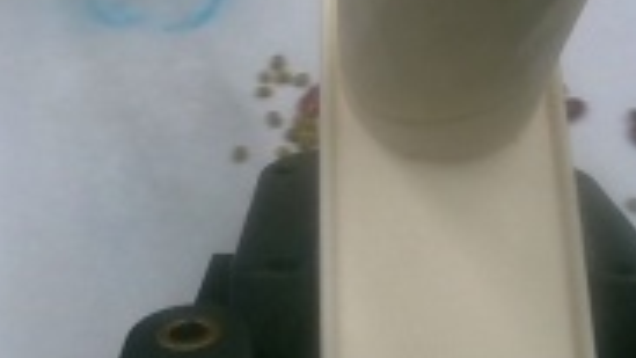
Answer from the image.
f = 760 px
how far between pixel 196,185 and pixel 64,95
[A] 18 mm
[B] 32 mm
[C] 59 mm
C
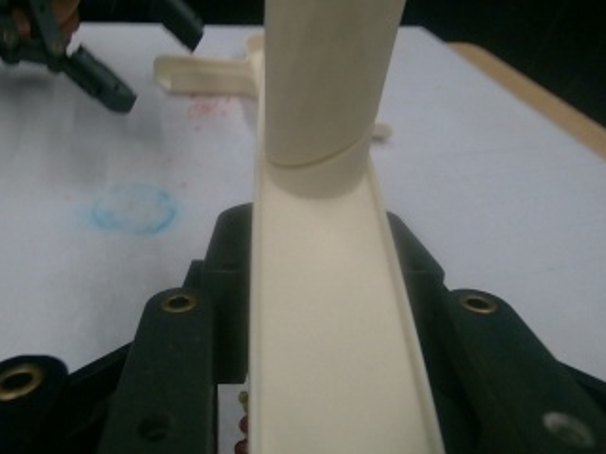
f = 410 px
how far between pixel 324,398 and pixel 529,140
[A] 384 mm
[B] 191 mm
A
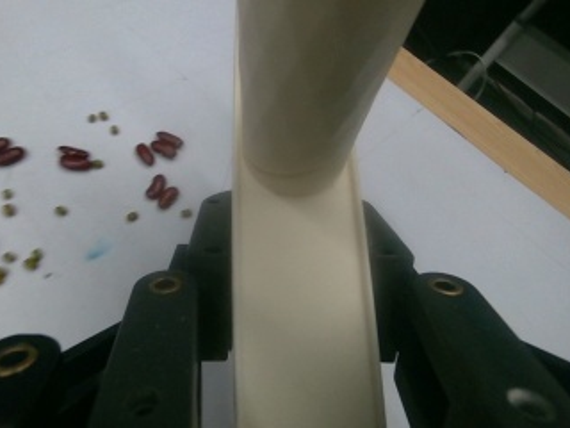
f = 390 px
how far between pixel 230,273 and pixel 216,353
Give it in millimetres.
16 mm.
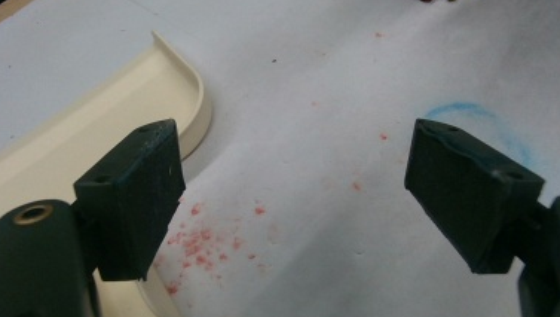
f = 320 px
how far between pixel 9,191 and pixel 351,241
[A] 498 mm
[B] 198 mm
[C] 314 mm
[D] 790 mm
B
